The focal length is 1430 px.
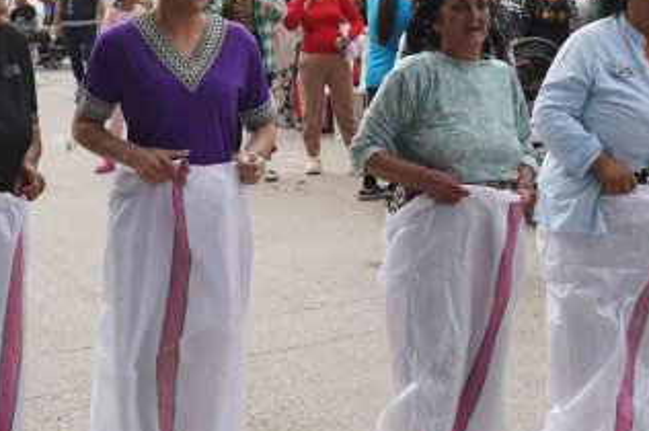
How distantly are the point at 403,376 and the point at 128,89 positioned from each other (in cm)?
125

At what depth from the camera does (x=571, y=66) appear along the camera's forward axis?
485cm

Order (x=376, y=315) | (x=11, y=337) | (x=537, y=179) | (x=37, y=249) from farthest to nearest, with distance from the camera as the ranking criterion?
(x=37, y=249) → (x=376, y=315) → (x=537, y=179) → (x=11, y=337)

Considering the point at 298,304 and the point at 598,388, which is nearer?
the point at 598,388

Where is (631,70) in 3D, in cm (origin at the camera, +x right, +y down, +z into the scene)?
(104, -49, 484)

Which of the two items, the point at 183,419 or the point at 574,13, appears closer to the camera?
the point at 183,419

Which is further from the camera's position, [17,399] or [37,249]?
[37,249]

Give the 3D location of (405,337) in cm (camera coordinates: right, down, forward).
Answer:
(26, 38, 452)

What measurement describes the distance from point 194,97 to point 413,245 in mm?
842

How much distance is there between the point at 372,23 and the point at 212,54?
623 cm

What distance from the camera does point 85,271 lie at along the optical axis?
333 inches

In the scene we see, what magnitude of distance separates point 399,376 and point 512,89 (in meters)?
1.00

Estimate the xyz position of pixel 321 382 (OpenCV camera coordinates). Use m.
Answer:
(-0.01, 0.72, 6.15)

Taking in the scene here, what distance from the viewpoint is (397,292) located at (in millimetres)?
4534

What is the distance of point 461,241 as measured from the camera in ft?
14.7

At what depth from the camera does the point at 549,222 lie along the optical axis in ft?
16.4

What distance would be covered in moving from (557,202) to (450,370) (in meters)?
0.83

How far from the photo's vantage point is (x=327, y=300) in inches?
303

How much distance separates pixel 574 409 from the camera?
16.5 ft

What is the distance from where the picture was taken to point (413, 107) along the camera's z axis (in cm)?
450

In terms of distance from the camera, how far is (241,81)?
174 inches

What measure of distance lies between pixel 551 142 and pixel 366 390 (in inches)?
64.7

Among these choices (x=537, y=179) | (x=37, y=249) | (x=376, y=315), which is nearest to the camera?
(x=537, y=179)
